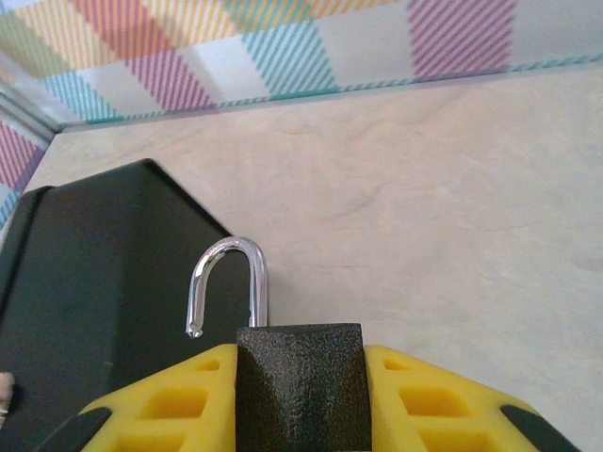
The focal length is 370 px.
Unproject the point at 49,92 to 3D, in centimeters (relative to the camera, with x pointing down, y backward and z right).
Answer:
(-20.3, -55.3, -37.4)

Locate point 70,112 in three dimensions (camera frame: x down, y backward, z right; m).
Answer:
(-0.184, -0.587, -0.363)

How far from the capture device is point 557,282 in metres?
0.257

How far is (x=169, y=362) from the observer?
0.587 ft

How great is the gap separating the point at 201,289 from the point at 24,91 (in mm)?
620

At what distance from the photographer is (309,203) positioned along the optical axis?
0.361 metres

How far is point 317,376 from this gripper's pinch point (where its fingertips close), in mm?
14

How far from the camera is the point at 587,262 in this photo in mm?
256

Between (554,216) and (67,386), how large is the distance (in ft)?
1.060

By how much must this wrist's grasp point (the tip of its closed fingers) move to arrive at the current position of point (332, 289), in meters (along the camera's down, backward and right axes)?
(0.018, -0.220, 0.028)

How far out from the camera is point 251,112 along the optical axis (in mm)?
450

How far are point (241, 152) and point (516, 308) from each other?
31.1cm

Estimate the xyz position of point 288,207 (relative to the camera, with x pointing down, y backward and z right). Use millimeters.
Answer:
(-19, -367, -8)

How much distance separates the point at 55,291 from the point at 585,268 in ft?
1.065

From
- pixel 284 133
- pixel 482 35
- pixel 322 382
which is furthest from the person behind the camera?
pixel 284 133

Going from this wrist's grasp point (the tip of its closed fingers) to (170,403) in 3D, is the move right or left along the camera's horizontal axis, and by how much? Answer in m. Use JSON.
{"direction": "left", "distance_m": 0.026}

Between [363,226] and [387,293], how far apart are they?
0.065 m

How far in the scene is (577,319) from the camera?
0.244 m

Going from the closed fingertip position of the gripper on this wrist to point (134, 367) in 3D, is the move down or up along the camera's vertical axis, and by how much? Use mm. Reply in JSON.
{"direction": "down", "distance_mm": 24}

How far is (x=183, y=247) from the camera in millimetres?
216

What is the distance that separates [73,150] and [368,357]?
0.609m

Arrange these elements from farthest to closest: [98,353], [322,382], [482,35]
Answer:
1. [482,35]
2. [98,353]
3. [322,382]

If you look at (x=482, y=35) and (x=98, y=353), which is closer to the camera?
(x=98, y=353)

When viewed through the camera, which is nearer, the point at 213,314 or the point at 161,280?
the point at 161,280

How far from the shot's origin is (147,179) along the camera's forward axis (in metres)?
0.198

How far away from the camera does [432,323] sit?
27.4 cm
